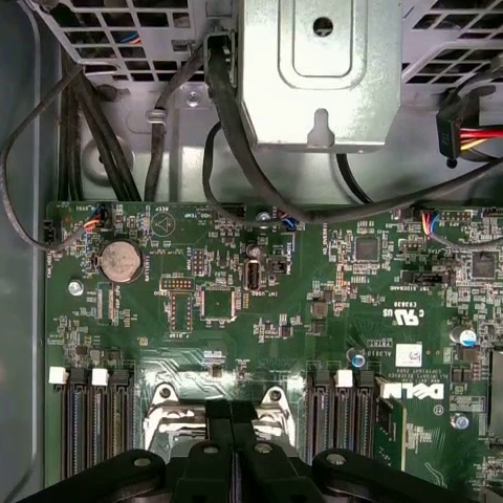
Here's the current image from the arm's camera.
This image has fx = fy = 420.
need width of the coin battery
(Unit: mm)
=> 22 mm
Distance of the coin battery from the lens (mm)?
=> 204 mm
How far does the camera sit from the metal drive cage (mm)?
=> 125 mm
